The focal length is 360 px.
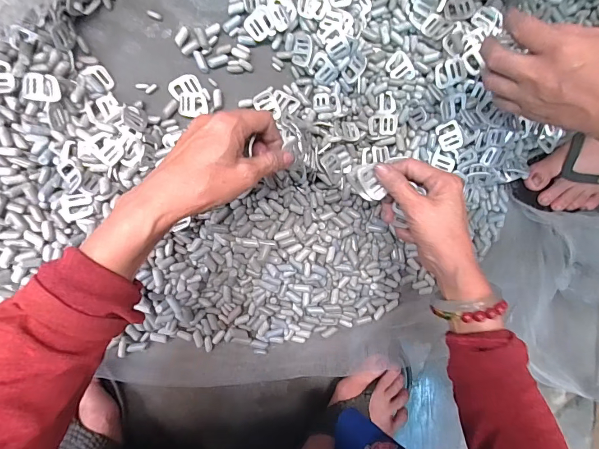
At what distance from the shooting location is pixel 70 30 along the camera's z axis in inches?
15.81

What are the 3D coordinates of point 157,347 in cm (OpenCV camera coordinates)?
(-16.3, 14.3, 43.6)

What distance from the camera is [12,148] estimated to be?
0.387 m

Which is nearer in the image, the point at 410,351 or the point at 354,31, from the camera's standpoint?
the point at 354,31

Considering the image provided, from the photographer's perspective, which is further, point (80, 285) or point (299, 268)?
point (299, 268)

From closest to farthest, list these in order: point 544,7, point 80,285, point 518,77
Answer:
1. point 80,285
2. point 518,77
3. point 544,7

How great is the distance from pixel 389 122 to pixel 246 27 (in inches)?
7.52

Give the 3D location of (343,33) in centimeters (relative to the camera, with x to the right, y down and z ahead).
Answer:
(5.0, -21.2, 39.8)

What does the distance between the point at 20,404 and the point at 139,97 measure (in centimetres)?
31.8

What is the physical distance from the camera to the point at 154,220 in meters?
0.251

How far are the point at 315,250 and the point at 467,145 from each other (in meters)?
0.214

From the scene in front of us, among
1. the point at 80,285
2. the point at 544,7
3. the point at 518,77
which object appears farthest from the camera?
the point at 544,7

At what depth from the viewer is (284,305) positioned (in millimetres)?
439

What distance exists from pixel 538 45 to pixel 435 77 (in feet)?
0.413

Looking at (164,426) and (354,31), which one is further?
(164,426)

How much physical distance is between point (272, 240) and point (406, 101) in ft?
0.720

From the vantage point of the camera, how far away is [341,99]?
0.428 m

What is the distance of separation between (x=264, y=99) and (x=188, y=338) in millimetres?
293

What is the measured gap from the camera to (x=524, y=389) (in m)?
0.275

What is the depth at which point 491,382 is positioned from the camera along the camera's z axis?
28.0 centimetres

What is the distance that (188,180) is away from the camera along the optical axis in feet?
0.852

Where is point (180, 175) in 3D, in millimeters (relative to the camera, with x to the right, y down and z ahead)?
(-82, -34, 260)

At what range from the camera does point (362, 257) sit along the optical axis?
1.393 ft
